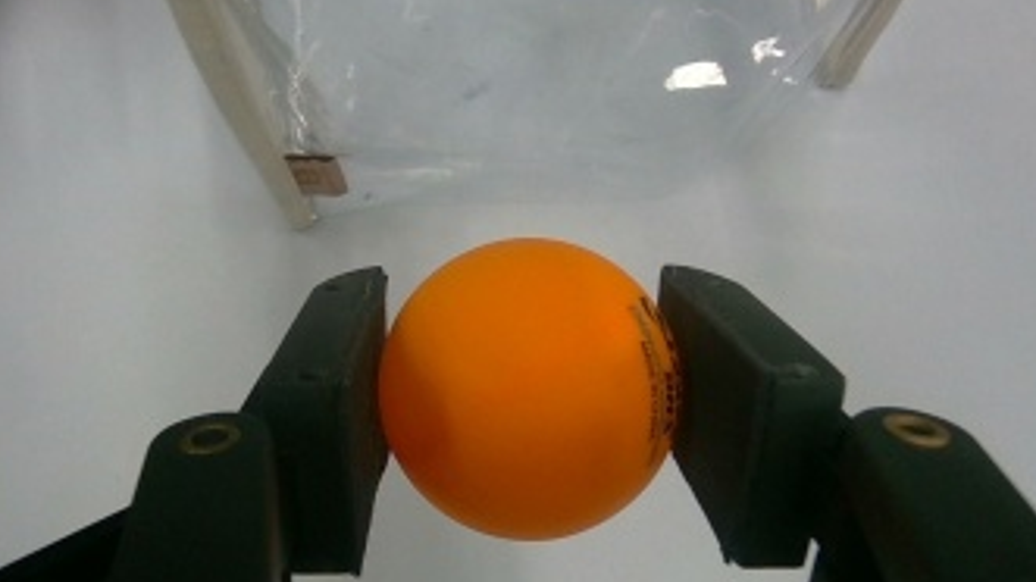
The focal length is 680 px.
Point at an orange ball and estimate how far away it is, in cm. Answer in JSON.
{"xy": [527, 370], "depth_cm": 8.5}
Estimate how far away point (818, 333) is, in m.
0.269
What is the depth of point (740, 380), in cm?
7.9
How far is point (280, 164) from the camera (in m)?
0.229
